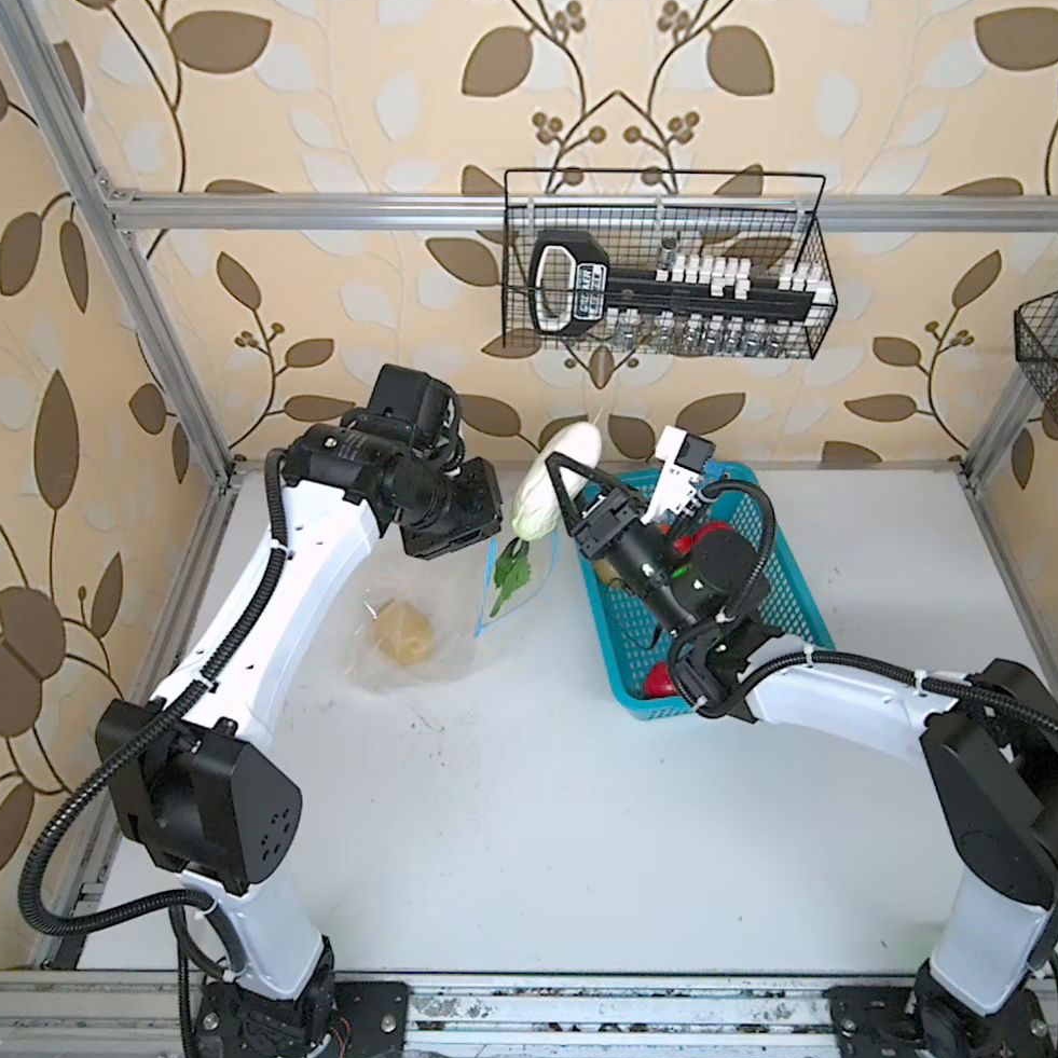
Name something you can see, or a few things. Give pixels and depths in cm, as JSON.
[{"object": "black handled tool", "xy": [573, 289], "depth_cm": 85.3}, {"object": "aluminium front rail", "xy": [25, 1025], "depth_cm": 76.6}]
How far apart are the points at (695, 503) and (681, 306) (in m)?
0.255
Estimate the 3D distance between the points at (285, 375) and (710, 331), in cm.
60.7
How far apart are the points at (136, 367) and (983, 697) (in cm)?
105.9
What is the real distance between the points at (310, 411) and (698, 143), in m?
0.650
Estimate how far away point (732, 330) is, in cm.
88.5
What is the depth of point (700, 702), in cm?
67.5
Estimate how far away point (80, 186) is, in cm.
89.5
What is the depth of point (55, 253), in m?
0.884
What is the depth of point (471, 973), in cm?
78.4
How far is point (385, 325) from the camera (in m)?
1.064
